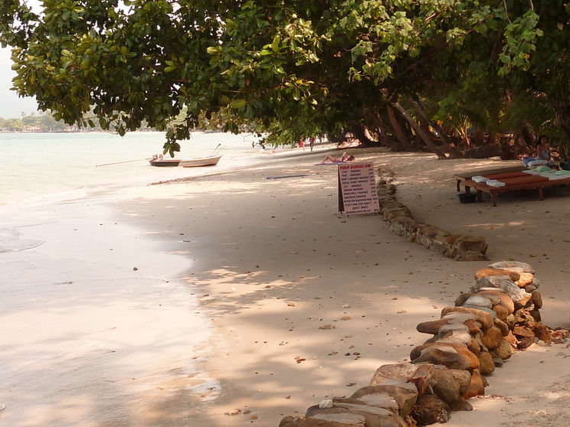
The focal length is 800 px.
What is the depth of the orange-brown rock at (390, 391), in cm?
428.1
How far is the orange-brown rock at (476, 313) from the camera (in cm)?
546.1
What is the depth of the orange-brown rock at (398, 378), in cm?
455.1
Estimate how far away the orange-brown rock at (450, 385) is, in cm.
455.5
